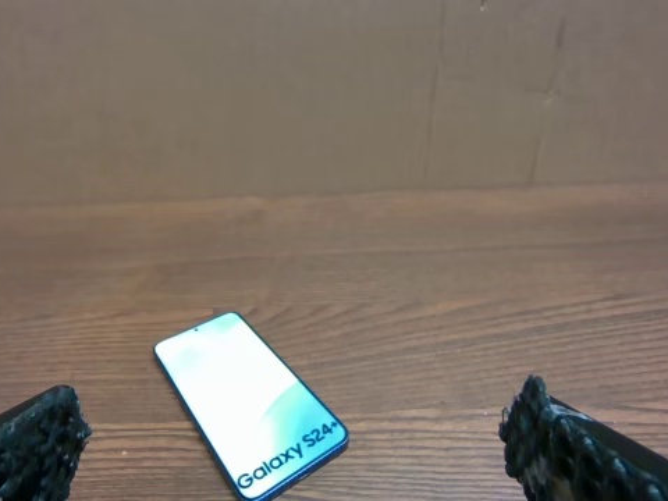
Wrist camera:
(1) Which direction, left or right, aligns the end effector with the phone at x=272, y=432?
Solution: left
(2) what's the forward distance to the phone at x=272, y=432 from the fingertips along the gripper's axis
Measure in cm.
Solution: around 13.0 cm
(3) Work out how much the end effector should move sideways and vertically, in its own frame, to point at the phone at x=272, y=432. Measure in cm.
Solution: left by 1.9 cm, down by 15.0 cm
